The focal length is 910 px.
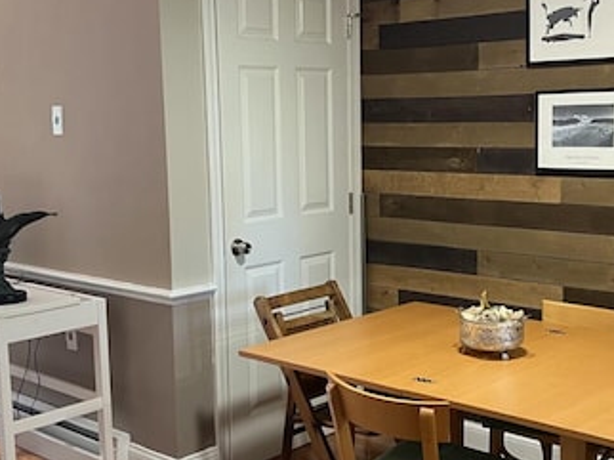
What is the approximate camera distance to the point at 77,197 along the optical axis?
12.3 ft

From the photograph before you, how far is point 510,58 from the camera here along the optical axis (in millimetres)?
3556

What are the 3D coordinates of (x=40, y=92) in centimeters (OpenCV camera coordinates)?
(-113, -58, 386)

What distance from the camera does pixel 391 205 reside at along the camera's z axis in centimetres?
405

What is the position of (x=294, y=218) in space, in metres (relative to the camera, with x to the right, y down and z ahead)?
(-0.05, -0.05, 3.87)

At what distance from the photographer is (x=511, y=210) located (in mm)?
3616

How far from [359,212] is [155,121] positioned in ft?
3.77

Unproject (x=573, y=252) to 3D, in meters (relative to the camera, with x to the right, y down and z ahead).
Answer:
(1.01, 0.09, 3.45)

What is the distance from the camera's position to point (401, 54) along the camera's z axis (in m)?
3.93

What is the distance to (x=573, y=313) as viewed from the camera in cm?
315

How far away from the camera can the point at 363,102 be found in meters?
4.10

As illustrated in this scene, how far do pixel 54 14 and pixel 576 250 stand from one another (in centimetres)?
229

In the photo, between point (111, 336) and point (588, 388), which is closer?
point (588, 388)

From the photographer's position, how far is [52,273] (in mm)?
3920

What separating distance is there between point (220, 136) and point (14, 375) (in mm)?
1600

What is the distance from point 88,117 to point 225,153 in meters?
0.59

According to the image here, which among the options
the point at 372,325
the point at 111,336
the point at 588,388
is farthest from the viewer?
the point at 111,336

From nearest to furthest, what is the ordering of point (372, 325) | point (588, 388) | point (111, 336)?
point (588, 388)
point (372, 325)
point (111, 336)

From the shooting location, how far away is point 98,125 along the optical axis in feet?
11.8

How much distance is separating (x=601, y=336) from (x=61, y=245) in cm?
224

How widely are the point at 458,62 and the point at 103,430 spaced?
6.77ft
